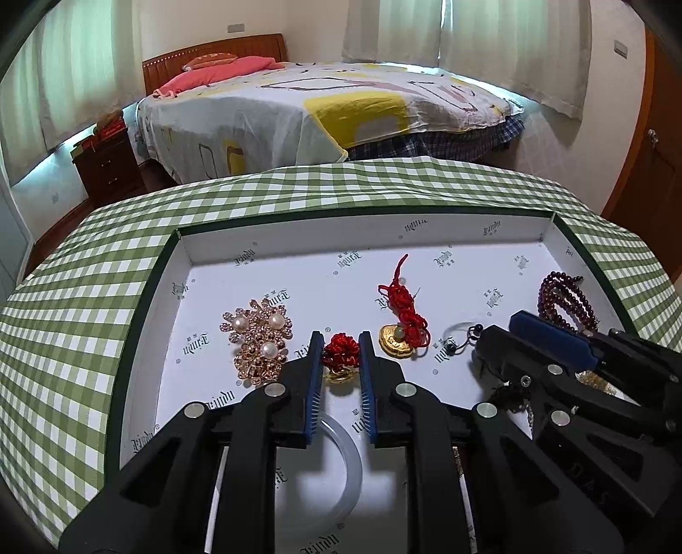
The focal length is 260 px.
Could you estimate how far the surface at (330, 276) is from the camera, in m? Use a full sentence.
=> The depth of the surface at (330, 276) is 0.179 meters.
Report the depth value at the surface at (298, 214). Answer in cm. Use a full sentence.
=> In this image, the depth of the surface at (298, 214) is roughly 17.5 centimeters.
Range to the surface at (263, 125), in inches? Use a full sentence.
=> The distance from the camera to the surface at (263, 125) is 14.4 inches.
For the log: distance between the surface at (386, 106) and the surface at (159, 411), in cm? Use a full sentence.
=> The surface at (159, 411) lies at a distance from the surface at (386, 106) of about 49.1 centimeters.
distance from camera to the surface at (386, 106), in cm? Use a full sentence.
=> Seen from the camera, the surface at (386, 106) lies at a depth of 38.0 centimeters.
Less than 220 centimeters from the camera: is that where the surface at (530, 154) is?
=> yes
